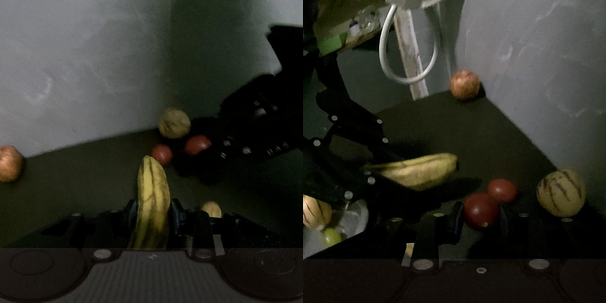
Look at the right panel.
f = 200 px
1. Teleop here, how wide is the apple near <464, 84> so I can set the jaws? Report lengths in centimetres.
I'd say 6.5 centimeters.
2. As seen in the photo, which lies farther from the camera: the apple near <464, 84> or the green fruit near <331, 236>?
That's the apple.
3. From where this photo was taken, how far away is the dark red tomato near <480, 210>? Report lengths in centimetres.
About 12.6 centimeters.
